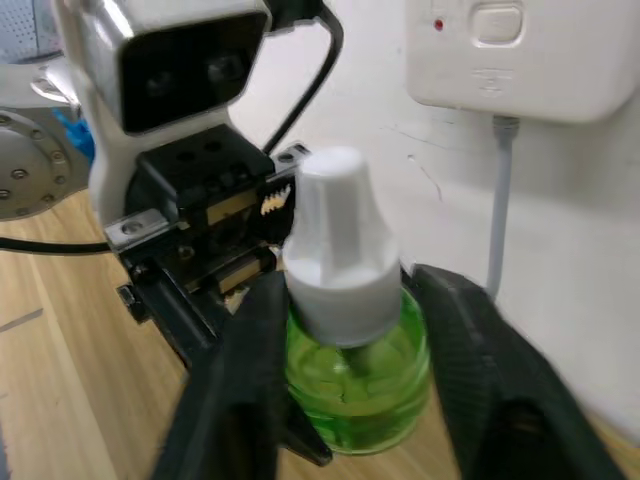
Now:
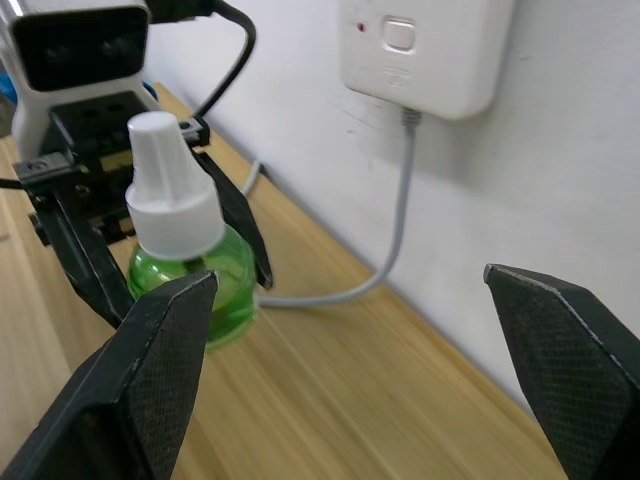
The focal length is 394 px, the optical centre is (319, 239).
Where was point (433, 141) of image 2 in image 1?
[531, 154]
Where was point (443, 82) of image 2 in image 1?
[566, 75]
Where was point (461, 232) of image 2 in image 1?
[576, 261]
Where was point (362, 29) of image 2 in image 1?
[440, 27]
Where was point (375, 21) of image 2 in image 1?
[460, 13]
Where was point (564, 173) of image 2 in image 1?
out of view
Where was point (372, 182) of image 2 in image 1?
[444, 210]
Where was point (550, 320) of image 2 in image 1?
on the gripper
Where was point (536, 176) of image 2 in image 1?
out of view
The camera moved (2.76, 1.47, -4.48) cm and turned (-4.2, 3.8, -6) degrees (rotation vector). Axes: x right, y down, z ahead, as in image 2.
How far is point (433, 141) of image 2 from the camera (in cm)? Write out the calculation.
Same point in image 1: (531, 154)
Lens distortion: small
With the camera's turn undone = (531, 154) rotated by (4.2, -3.8, 6) degrees = (511, 148)
Shift in x = 511 − 433 = 78 px
Pixels from centre = 511 − 319 = 192 px
Depth = (focal length × move right − pixels from centre × move ahead) / shift = (394 × 2.76 − 192 × (-4.48)) / 78 = (1087.44 − (-860.16)) / 78 = 1947.6 / 78 = 25.0 cm
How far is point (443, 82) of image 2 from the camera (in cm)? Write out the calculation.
Same point in image 1: (566, 75)
Lens distortion: small
With the camera's turn undone = (566, 75) rotated by (4.2, -3.8, 6) degrees = (555, 73)
Shift in x = 555 − 443 = 112 px
Pixels from centre = 555 − 319 = 236 px
Depth = (focal length × move right − pixels from centre × move ahead) / shift = (394 × 2.76 − 236 × (-4.48)) / 112 = (1087.44 − (-1057.28)) / 112 = 2144.72 / 112 = 19.1 cm
